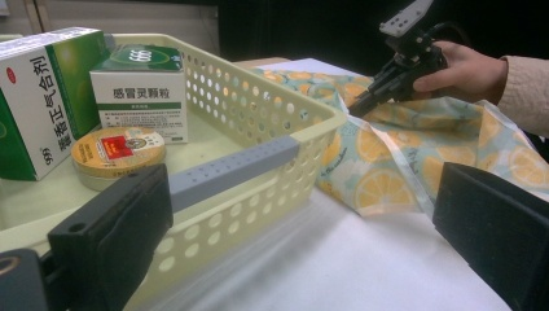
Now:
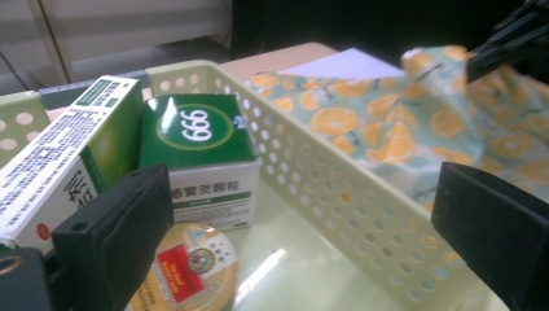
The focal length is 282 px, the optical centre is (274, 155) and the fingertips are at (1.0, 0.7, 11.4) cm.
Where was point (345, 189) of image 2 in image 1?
[252, 98]
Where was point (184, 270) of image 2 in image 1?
[120, 147]
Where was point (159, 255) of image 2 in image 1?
[103, 139]
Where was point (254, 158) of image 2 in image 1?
[180, 71]
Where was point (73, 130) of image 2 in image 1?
[43, 39]
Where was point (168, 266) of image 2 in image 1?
[109, 144]
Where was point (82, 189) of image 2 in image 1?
[44, 72]
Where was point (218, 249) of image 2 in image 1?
[150, 139]
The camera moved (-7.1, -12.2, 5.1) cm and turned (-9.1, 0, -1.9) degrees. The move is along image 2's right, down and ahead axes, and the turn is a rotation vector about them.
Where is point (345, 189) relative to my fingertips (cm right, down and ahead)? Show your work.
Match in image 1: (252, 98)
Lens distortion: small
With the camera's turn undone = (252, 98) rotated by (9.1, 0, 1.9) degrees = (254, 49)
Parallax in y = 49 - 189 = -140 px
Pixels from centre = 49 - 155 = -106 px
Depth = (focal length * move down - pixels from centre * move ahead) / parallax = (282 * (-12.2) - (-106) * 5.1) / (-140) = (-3440.4 - (-540.6)) / (-140) = -2899.8 / (-140) = 20.7 cm
Right of the camera = (x - centre x) * depth / focal length = (345 - 274) * 20.7 / 282 = 5.2 cm
Down from the camera = (y - centre y) * depth / focal length = (189 - 155) * 20.7 / 282 = 2.5 cm
Offset = (right, down, depth) - fingertips = (5.2, 2.5, 20.7) - (1.0, 0.7, 11.4) = (4.2, 1.8, 9.3) cm
Between the fingers? no
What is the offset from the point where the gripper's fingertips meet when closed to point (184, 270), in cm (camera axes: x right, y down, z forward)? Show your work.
Match in image 1: (120, 147)
Lens distortion: small
With the camera's turn undone = (120, 147) rotated by (9.1, 0, 1.9) degrees = (118, 96)
Parallax in y = 96 - 270 = -174 px
Pixels from centre = 96 - 155 = -59 px
Depth = (focal length * move down - pixels from centre * move ahead) / parallax = (282 * (-12.2) - (-59) * 5.1) / (-174) = (-3440.4 - (-300.9)) / (-174) = -3139.5 / (-174) = 18.0 cm
Right of the camera = (x - centre x) * depth / focal length = (184 - 274) * 18.0 / 282 = -5.7 cm
Down from the camera = (y - centre y) * depth / focal length = (270 - 155) * 18.0 / 282 = 7.3 cm
Offset = (right, down, depth) - fingertips = (-5.7, 7.3, 18.0) - (1.0, 0.7, 11.4) = (-6.7, 6.6, 6.6) cm
Between the fingers? no
